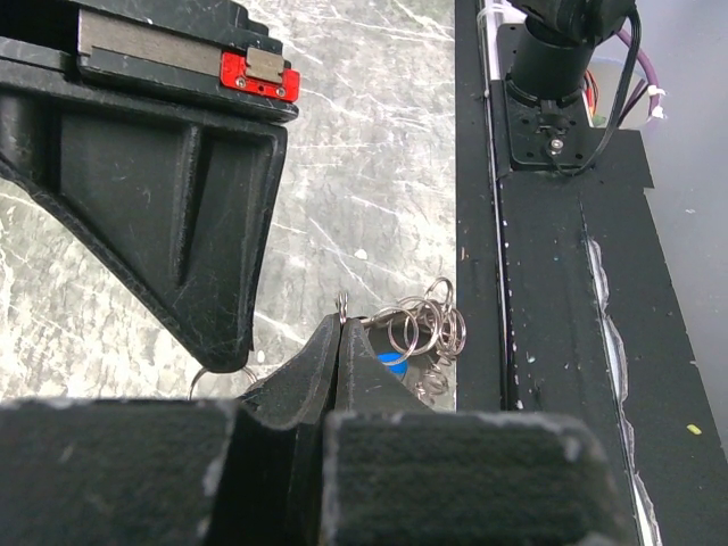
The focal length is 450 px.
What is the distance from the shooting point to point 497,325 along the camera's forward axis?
0.315 m

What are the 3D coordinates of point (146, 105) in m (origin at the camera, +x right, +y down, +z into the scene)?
(-0.052, -0.041, 0.107)

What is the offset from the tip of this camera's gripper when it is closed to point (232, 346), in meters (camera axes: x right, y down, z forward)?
(-0.035, 0.005, -0.009)

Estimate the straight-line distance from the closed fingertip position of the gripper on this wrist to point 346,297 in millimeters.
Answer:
176

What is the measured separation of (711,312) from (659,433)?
0.328 ft

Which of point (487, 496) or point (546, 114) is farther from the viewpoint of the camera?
point (546, 114)

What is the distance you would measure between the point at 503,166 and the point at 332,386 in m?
0.333

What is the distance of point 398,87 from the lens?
44.1cm

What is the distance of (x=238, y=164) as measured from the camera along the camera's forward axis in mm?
131

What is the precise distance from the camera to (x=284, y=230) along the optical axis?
0.360 m

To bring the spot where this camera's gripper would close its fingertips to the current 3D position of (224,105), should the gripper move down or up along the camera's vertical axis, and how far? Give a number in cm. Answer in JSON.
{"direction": "up", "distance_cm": 6.0}

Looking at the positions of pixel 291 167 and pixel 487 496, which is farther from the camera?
pixel 291 167

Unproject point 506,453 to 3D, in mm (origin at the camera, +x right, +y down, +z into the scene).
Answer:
(10, 13, 32)

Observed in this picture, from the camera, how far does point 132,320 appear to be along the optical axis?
0.328 metres

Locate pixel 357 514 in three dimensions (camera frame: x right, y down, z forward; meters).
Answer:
(0.000, 0.016, 0.029)

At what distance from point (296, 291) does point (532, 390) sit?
177 mm

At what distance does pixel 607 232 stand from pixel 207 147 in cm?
31.6

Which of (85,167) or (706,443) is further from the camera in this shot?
(706,443)

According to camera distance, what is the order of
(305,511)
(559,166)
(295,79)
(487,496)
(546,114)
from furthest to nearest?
(546,114) → (559,166) → (295,79) → (305,511) → (487,496)

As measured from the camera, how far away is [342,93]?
0.440 metres

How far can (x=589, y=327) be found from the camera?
0.992 ft

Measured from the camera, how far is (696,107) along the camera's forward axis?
400 millimetres

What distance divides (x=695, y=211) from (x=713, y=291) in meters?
0.072

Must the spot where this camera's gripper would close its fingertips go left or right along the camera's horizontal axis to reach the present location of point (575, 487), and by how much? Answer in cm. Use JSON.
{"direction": "right", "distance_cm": 2.0}

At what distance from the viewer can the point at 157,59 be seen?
10.0cm

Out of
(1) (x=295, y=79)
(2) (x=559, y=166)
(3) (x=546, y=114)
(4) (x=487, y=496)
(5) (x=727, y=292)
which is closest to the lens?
(4) (x=487, y=496)

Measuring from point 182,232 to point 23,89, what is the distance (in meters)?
0.047
